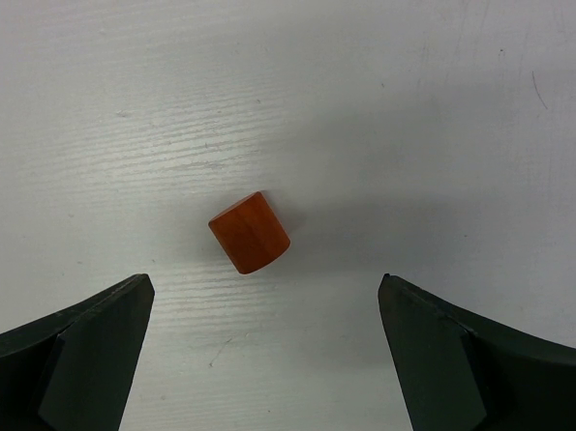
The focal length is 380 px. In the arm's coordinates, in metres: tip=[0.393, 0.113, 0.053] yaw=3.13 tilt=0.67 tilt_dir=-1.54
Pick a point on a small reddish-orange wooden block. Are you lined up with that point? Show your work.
Small reddish-orange wooden block: at (248, 229)
Where the gripper would land if it went straight down: (265, 266)
Gap right in the image ~ -0.008 m
Gap up in the image ~ 0.017 m
Image right, in the arm's axes = (cos(yaw), sin(yaw)) = (cos(3.13), sin(3.13)) = (-1.000, 0.012)
Image up, in the arm's axes = (-sin(yaw), cos(yaw)) = (-0.012, -1.000)
Move = gap right * image right + gap up * image up = -0.008 * (-1.000, 0.012) + 0.017 * (-0.012, -1.000) = (0.008, -0.017) m
Goal = tip + move = (0.393, 0.113) + (0.008, -0.017) = (0.401, 0.096) m
Length of the move = sqrt(0.008**2 + (-0.017)**2) = 0.019 m
Lined up (within 0.02 m)? 0.019 < 0.02, so yes
